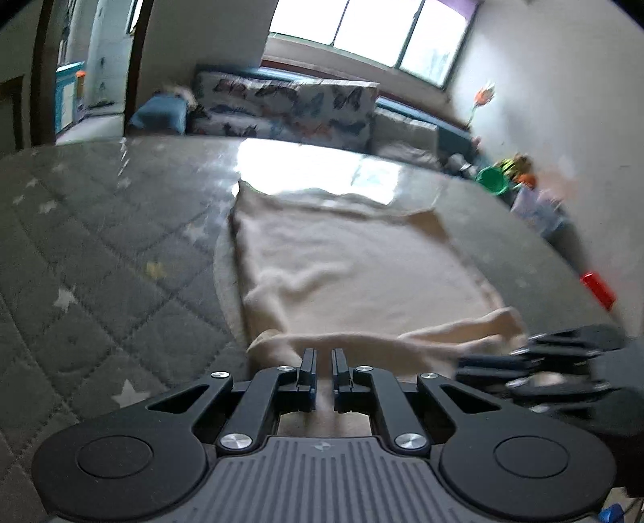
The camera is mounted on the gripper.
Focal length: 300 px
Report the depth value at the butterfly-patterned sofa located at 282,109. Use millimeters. Around 1503 mm
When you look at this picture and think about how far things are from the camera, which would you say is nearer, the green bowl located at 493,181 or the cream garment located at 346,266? The cream garment
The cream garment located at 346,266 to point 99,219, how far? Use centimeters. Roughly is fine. Around 26 cm
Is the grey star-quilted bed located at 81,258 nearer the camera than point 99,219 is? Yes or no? Yes
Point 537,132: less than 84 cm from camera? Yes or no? No
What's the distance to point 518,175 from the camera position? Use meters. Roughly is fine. Around 1.90 m
